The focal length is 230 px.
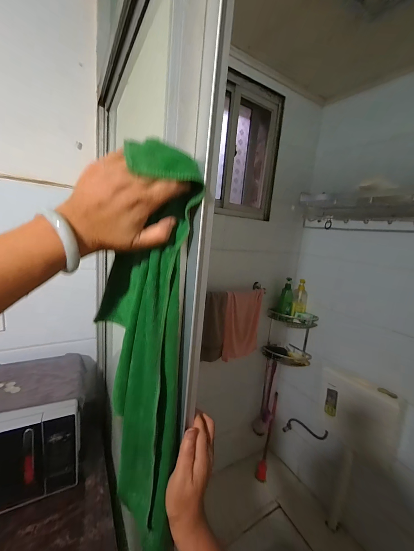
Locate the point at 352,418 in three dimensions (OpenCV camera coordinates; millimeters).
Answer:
(690, 679, 1098)

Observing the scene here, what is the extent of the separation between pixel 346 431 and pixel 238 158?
4.864 feet

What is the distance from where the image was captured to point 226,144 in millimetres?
1158

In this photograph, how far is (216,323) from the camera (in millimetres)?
1168

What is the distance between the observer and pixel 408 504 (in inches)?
35.72

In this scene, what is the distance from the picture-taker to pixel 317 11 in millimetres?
888

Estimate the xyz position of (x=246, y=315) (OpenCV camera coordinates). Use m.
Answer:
(0.220, 0.224, 1.284)

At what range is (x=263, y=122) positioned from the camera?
1.285 m

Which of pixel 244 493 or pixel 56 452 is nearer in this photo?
pixel 56 452

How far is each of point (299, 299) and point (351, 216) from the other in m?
0.540

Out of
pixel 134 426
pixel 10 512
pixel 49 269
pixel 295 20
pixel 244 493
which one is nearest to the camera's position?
pixel 49 269

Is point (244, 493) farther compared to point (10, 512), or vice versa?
point (244, 493)

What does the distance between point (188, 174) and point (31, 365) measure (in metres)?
0.876

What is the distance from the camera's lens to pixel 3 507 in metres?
0.566

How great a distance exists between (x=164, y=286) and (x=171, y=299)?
0.021m

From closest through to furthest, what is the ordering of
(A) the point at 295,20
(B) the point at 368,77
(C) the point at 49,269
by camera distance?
1. (C) the point at 49,269
2. (A) the point at 295,20
3. (B) the point at 368,77

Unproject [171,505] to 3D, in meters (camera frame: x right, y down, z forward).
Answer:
(-0.047, 0.305, 0.307)

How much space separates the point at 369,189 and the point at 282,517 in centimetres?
168.3

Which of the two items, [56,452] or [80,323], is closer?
[56,452]

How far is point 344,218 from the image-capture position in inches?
50.32

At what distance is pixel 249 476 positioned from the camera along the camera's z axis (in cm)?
141.5

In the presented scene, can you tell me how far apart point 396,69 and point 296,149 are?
21.28 inches

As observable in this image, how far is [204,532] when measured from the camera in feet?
1.015
